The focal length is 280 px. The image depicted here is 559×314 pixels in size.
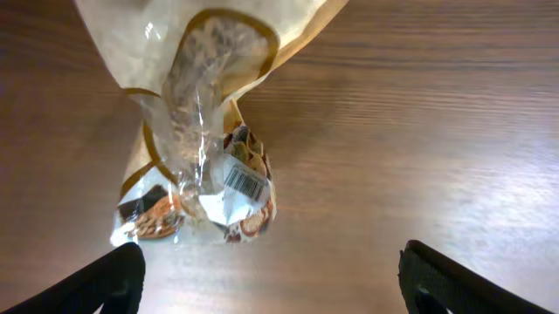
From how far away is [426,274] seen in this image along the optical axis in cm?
8.2

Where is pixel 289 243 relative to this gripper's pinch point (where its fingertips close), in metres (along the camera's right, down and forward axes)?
(0.008, 0.037, 0.137)

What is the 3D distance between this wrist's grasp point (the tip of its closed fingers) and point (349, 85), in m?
0.118

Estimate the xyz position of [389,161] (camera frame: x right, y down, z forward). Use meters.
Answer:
(0.074, 0.003, 0.192)

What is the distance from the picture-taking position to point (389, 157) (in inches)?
7.51

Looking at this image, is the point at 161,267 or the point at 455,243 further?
the point at 161,267

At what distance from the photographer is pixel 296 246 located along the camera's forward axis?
0.233m

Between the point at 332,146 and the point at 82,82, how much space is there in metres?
0.173

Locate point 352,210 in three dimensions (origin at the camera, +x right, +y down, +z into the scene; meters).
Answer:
(0.054, 0.040, 0.212)

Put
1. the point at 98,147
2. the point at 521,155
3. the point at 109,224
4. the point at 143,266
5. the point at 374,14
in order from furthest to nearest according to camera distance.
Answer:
1. the point at 109,224
2. the point at 98,147
3. the point at 521,155
4. the point at 374,14
5. the point at 143,266

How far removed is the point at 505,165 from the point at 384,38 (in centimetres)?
11.8

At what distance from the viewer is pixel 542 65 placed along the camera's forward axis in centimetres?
15.8

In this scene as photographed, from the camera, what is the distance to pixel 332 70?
0.558 feet

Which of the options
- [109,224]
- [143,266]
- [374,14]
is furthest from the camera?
[109,224]

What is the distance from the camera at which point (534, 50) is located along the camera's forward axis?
6.11 inches

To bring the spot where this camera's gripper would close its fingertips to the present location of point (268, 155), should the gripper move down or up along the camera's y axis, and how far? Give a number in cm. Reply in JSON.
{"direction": "up", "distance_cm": 3.5}

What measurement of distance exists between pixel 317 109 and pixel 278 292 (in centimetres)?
17.5

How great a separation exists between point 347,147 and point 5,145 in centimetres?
25.9

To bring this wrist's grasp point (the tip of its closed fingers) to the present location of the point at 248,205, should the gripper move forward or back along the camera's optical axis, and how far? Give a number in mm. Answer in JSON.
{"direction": "forward", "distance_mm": 61}

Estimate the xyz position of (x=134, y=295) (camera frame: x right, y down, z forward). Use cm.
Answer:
(-4.5, 4.2, 8.6)

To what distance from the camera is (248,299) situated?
26.6cm

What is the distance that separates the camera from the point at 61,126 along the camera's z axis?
20.6cm

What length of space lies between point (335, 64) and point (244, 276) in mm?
195

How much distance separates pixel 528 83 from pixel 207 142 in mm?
186

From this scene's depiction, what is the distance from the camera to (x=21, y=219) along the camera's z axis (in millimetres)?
250

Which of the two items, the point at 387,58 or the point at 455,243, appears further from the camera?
the point at 455,243

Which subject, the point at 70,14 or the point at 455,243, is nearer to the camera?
the point at 70,14
